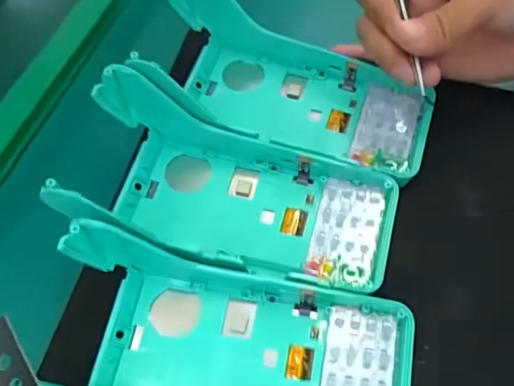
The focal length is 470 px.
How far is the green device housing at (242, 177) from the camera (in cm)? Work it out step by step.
Edges: (95, 99), (389, 242)
True span ≈ 17.6 cm
Span in pixels = √((389 - 95)² + (242 - 99)²) = 327 px
Distance = focal length · true span / span in pixels = 470 · 17.6 / 327 = 25.3 cm
